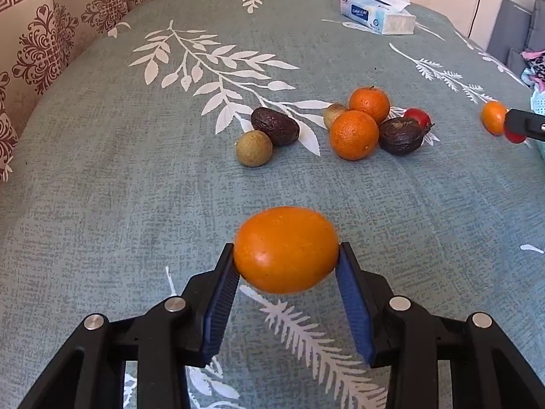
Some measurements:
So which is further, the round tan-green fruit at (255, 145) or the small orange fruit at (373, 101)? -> the small orange fruit
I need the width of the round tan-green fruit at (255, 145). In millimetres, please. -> about 26 mm
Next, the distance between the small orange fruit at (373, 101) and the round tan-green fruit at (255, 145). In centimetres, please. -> about 11.7 cm
